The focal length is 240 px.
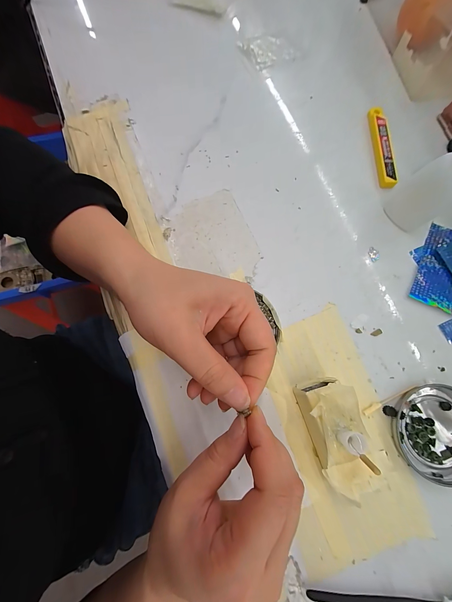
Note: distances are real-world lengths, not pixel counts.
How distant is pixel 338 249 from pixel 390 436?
182 mm

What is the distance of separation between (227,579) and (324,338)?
184mm

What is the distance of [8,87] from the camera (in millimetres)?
646

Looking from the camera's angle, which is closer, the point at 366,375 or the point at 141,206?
the point at 366,375

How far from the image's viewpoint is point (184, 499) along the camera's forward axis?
0.422 ft

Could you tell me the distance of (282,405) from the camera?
0.688ft

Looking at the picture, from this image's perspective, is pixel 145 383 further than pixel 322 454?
Yes

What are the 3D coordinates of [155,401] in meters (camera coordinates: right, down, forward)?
(-0.065, 0.093, 0.209)

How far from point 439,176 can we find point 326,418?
9.16 inches

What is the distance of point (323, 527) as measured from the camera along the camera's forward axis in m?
0.18

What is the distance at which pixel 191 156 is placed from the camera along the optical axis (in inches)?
11.36

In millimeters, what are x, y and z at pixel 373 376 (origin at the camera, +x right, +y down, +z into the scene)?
(136, 72, 222)

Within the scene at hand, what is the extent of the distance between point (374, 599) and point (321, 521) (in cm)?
6.1

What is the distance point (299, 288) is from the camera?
0.24 meters

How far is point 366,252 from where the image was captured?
26.0cm

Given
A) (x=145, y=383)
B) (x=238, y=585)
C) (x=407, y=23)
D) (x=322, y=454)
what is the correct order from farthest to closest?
(x=407, y=23) → (x=145, y=383) → (x=322, y=454) → (x=238, y=585)

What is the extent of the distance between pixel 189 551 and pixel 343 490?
0.377 ft

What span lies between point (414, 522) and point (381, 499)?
1.16 inches

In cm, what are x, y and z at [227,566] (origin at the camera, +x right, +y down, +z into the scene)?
(0.1, 11.9, 9.7)

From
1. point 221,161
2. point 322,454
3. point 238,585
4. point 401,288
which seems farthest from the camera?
point 221,161

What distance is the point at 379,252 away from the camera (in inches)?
10.28

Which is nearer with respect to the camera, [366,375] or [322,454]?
[322,454]

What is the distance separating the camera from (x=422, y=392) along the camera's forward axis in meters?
0.22
